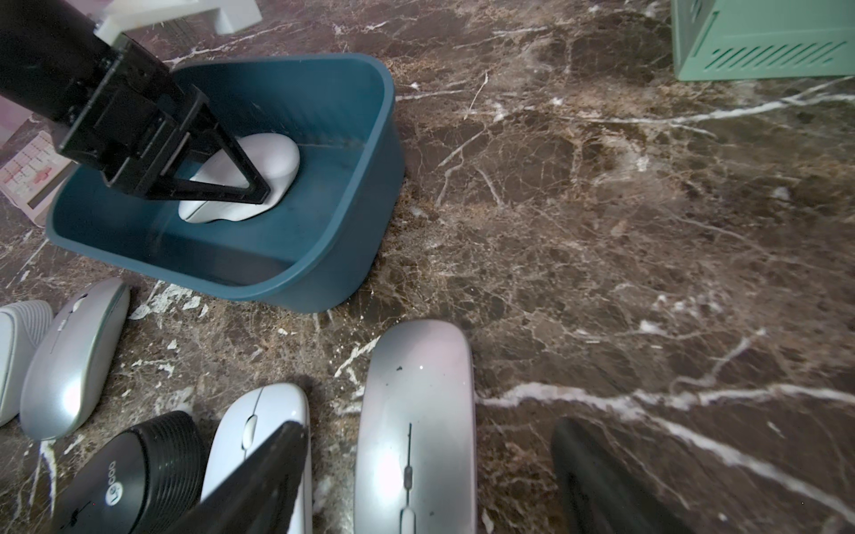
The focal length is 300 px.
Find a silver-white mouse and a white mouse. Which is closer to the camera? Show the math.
Silver-white mouse: pixel (414, 494), depth: about 13.0 cm
White mouse: pixel (271, 151), depth: about 25.0 cm
Depths: 13.0 < 25.0
Closer: silver-white mouse
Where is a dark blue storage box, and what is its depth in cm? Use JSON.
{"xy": [286, 251], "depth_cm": 23.0}
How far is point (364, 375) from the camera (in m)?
0.181
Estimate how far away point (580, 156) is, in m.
0.204
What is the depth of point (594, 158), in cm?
20.2
